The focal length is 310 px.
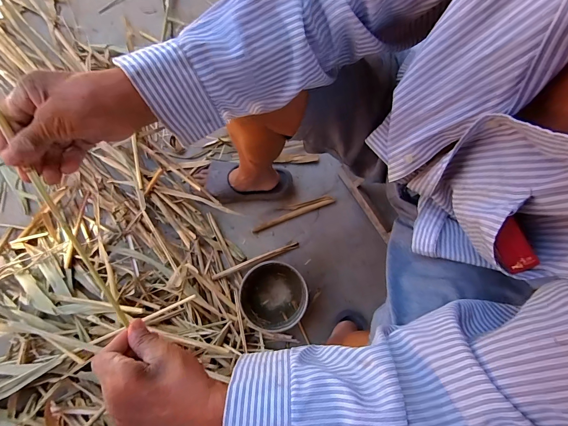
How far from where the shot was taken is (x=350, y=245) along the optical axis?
0.83 metres

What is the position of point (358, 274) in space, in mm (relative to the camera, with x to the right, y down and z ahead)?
(197, 164, 813)

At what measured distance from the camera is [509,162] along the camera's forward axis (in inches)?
9.97

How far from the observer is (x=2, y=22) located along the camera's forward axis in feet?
3.25

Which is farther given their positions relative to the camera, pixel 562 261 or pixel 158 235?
pixel 158 235

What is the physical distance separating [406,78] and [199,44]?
0.19 meters

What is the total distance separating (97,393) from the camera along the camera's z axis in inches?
26.57

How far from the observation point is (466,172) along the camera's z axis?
1.022 ft

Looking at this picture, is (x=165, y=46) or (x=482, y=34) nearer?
(x=482, y=34)

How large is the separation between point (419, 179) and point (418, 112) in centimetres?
10.5

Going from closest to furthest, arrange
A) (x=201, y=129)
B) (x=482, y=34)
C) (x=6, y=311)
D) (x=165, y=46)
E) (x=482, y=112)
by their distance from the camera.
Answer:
1. (x=482, y=34)
2. (x=482, y=112)
3. (x=165, y=46)
4. (x=201, y=129)
5. (x=6, y=311)

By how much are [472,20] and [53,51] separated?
4.016 feet

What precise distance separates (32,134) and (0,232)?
29.26 inches

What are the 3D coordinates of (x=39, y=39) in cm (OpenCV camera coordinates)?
(-78.3, -55.5, 97.6)

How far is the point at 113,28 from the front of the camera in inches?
38.92

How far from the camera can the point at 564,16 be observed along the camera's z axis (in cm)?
17.6

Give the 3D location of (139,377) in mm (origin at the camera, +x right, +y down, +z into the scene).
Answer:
(-126, 144, 267)

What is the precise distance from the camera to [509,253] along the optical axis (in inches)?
10.69

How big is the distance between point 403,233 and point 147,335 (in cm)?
39.7

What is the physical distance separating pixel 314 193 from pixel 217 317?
1.353 feet

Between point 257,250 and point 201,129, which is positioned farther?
point 257,250

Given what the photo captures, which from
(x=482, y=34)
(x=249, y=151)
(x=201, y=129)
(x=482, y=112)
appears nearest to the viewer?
(x=482, y=34)

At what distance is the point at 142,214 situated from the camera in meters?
0.77
